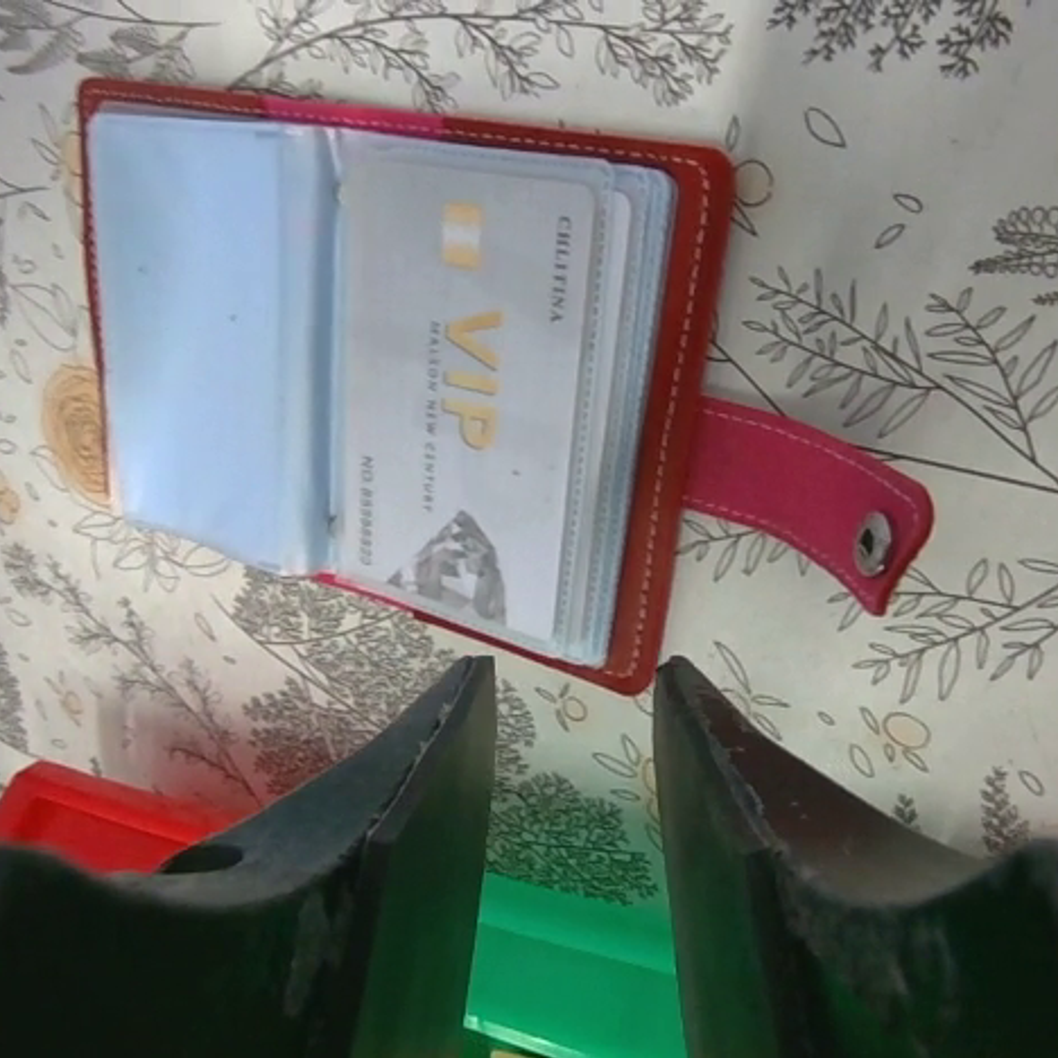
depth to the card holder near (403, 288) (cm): 19.2
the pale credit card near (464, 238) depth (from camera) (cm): 18.2
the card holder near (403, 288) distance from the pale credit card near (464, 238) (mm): 18
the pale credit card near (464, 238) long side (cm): 8.8
